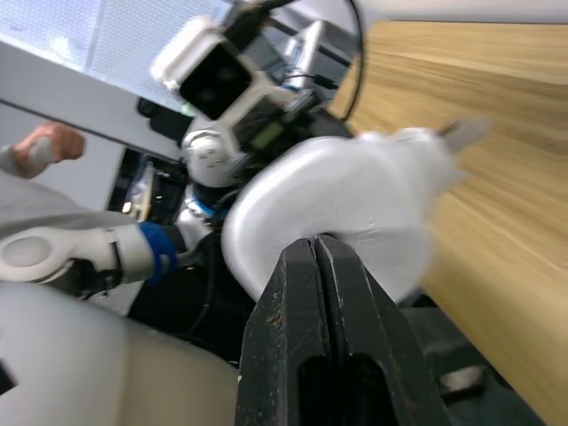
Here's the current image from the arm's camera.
**Determine whether the heater near (329, 204) or pixel (483, 256) is closer to the camera.**
the heater near (329, 204)

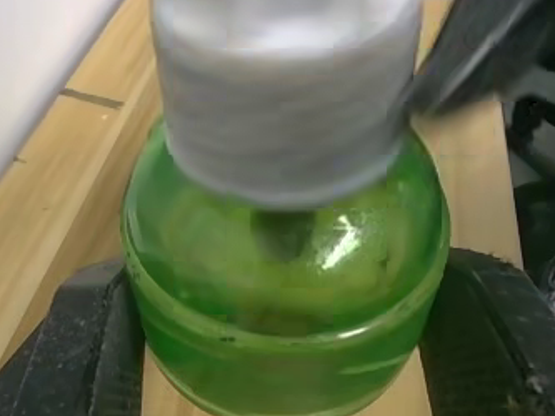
**Determine whether pixel (202, 85) or pixel (85, 152) is closer to the camera.**
pixel (202, 85)

